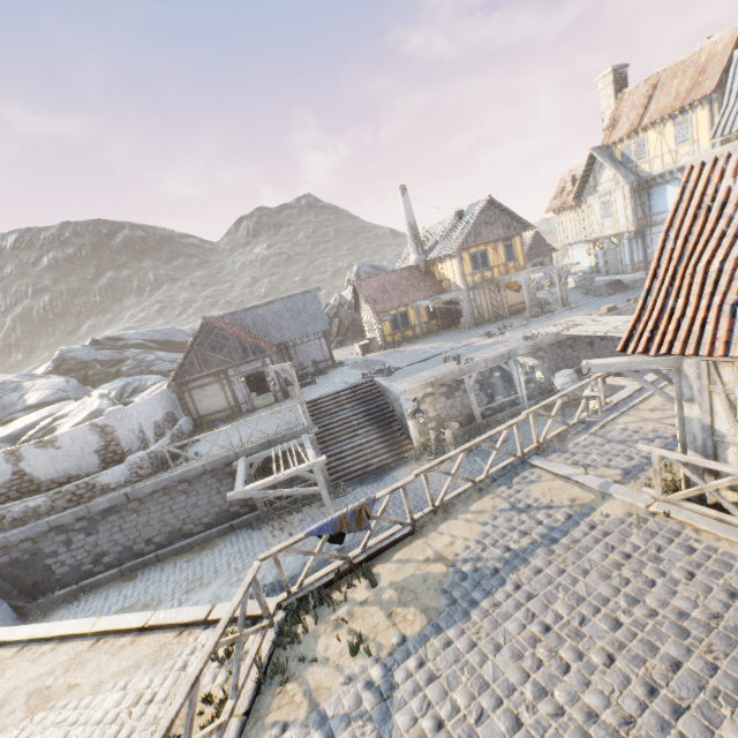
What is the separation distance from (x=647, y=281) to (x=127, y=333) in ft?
140

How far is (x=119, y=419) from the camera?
1594 centimetres

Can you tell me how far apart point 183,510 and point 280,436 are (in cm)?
509

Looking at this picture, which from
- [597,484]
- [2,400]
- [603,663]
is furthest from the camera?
[2,400]

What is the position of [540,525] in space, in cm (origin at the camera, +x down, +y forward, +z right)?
(311, 734, 340)

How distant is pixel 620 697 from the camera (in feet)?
14.4

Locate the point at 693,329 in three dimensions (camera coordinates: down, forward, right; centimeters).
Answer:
(-65, 607, 534)

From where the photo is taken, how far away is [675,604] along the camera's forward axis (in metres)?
5.23

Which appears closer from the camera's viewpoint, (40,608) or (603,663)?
(603,663)

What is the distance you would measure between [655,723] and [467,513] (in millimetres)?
4319

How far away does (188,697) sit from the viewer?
4613mm

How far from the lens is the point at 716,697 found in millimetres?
4168

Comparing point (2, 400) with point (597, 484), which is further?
point (2, 400)

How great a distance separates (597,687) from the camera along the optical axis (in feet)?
14.9

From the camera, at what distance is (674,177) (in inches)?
898

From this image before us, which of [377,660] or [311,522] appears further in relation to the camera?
[311,522]

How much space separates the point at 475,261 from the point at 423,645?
26242 millimetres

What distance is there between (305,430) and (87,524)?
31.1 ft

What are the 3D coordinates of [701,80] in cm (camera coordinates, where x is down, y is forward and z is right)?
(-1568, 2003, 1806)

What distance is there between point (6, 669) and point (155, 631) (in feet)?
10.5

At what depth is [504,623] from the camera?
18.5 feet

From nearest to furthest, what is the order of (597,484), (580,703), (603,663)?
(580,703), (603,663), (597,484)

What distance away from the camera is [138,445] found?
53.8 feet
